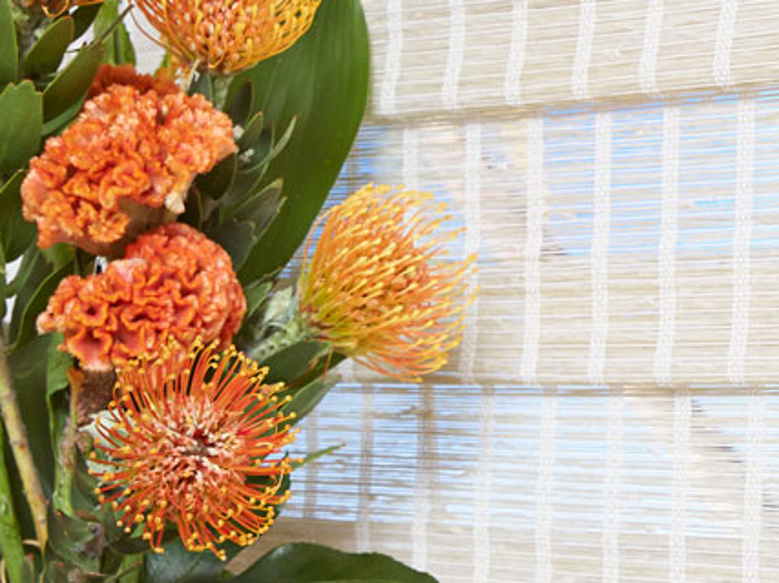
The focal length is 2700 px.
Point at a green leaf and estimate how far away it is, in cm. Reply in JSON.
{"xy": [312, 92], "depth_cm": 134.6}
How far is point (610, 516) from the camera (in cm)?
128.4
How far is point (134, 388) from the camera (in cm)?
111.2
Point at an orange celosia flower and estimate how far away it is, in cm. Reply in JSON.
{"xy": [123, 164], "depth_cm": 111.9}
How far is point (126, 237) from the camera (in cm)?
113.8
